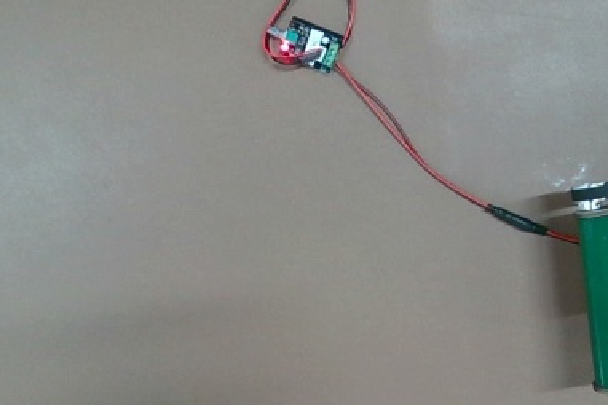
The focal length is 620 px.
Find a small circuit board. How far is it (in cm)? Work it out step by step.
Location: (313, 40)
Endpoints: (284, 34), (335, 55)
Size in pixels = sqrt((335 - 284)**2 + (55 - 34)**2) = 55 px
Physical size ~ 4.9 cm
Distance = focal length * physical size / size in pixels = 620 * 4.9 / 55 = 55.2 cm
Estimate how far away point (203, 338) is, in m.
0.607
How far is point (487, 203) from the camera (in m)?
0.572
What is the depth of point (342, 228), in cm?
58.2
